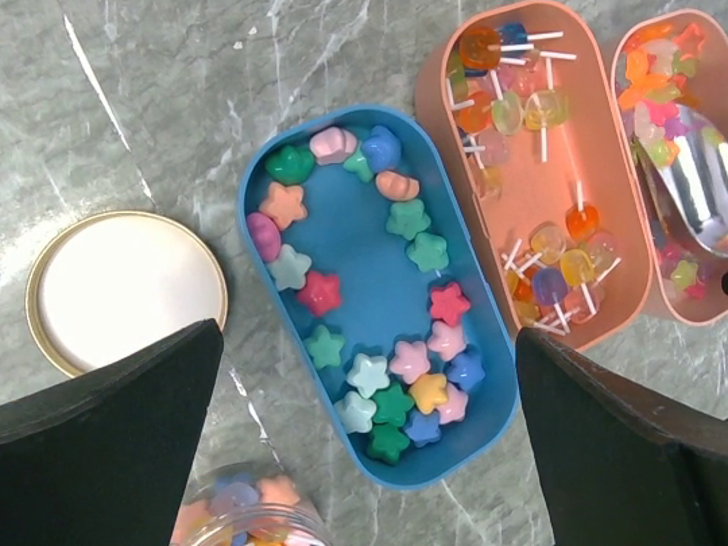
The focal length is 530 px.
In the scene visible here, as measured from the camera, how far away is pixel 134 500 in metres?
0.103

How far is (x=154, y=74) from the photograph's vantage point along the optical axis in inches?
10.05

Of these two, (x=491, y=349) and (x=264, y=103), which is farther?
(x=491, y=349)

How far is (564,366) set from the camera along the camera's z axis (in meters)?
0.110

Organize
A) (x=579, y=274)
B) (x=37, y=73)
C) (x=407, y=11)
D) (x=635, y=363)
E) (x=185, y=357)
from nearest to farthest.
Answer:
(x=185, y=357)
(x=37, y=73)
(x=407, y=11)
(x=579, y=274)
(x=635, y=363)

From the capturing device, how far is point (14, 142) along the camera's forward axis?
0.787 ft

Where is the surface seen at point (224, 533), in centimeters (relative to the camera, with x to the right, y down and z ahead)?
(-6.1, 11.4, 23.2)

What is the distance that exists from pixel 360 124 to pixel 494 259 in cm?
9.7

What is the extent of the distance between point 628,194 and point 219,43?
0.785 feet

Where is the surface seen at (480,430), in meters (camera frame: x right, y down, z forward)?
(0.064, 0.087, 0.288)

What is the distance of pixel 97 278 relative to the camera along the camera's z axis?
0.828 ft

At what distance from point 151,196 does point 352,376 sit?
13.5 cm

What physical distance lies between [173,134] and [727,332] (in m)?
0.409

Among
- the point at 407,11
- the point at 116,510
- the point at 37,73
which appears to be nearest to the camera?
the point at 116,510

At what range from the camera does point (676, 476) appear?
65 mm

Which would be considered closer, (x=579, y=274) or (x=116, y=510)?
(x=116, y=510)

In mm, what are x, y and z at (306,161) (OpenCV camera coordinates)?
(-28, -55, 260)

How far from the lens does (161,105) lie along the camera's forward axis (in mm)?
257

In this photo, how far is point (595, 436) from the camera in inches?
3.59

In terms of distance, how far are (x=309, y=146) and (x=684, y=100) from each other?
0.252 m

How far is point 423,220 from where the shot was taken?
0.281m

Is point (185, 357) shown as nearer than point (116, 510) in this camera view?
No

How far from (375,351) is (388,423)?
1.59 inches
